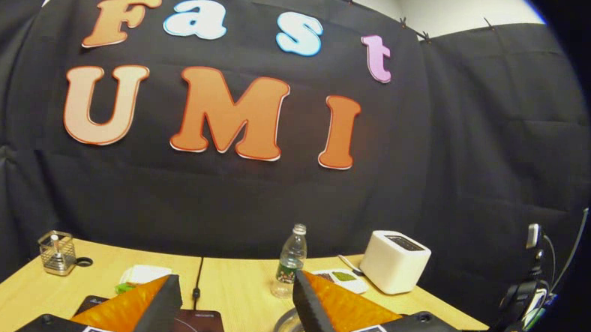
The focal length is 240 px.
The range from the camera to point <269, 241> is 74.2 cm.
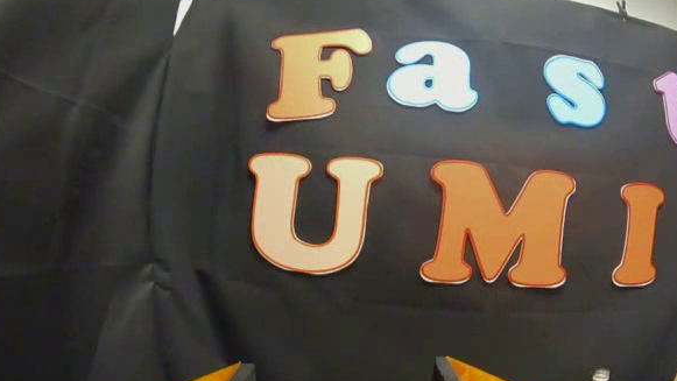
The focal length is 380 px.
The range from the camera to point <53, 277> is 57.0 cm.
